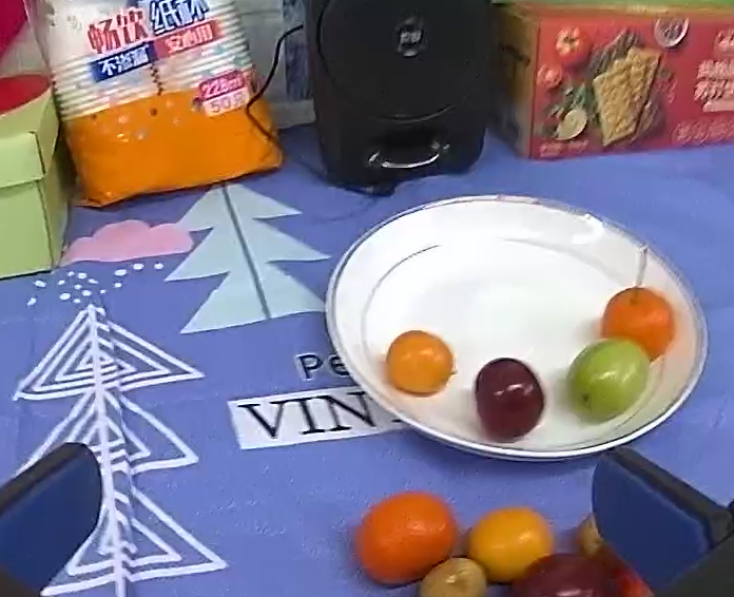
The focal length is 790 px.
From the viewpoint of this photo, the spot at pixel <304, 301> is 44.5 cm away.
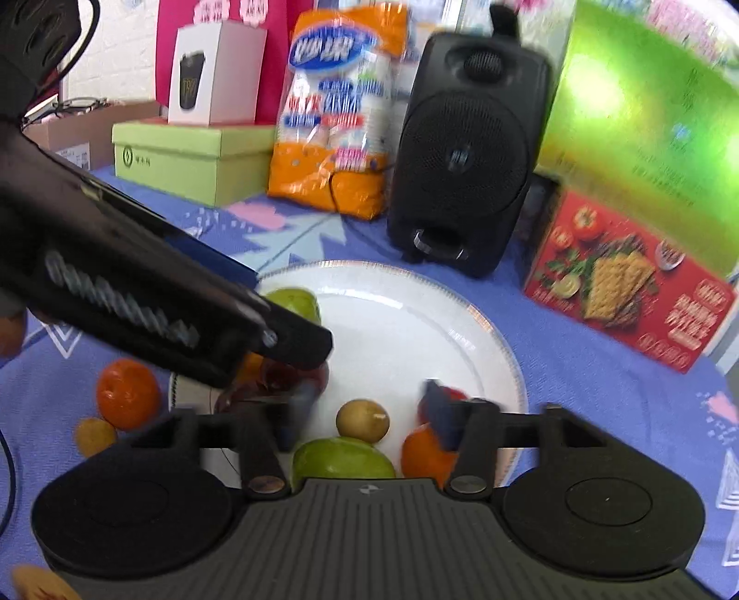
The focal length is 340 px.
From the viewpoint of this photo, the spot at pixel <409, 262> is 32.5 cm away.
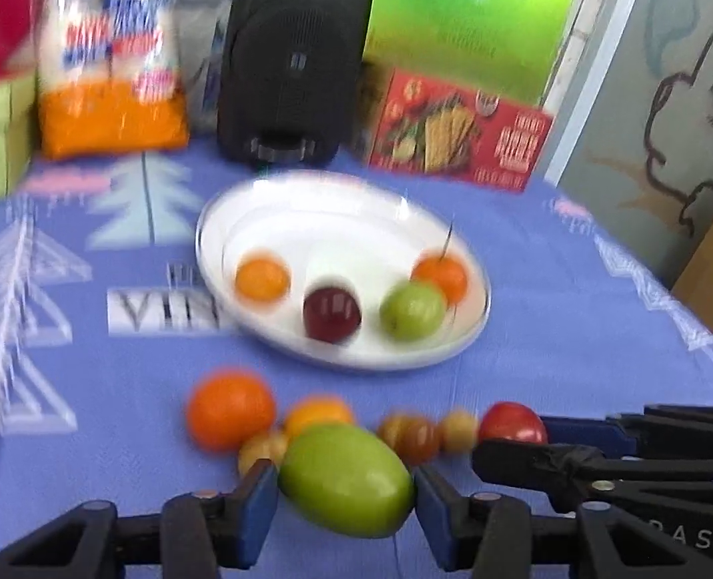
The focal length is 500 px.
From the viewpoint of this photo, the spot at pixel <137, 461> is 19.1 cm away.
